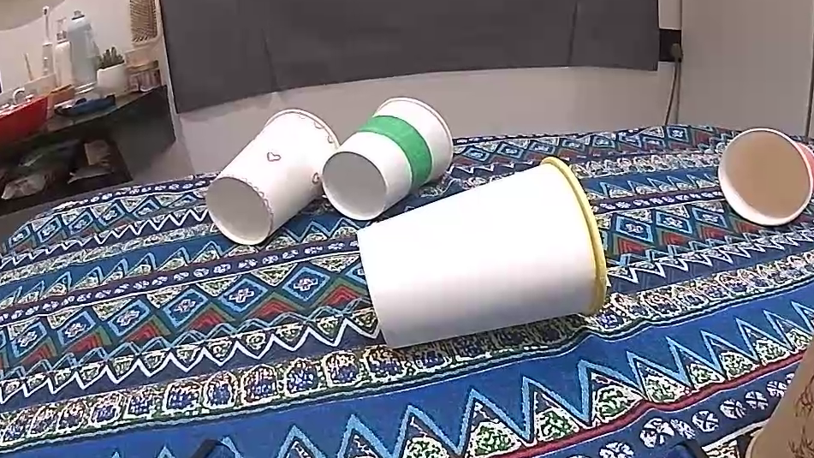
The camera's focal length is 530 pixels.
Is the white cup at x=498, y=254 farther from or closer to the camera than the tan paper cup at x=769, y=173? State which.

Closer.

Is the white cup at x=498, y=254 narrow enough for the jaws at an opening of 100 mm? (yes/no)

Yes.

The white cup at x=498, y=254: which way does the tan paper cup at x=769, y=173 have to move to get there, right or left?

Left.

Tell me whether the tan paper cup at x=769, y=173 needs to go down or up in the image to reach the white cup at x=498, y=254.

Down.

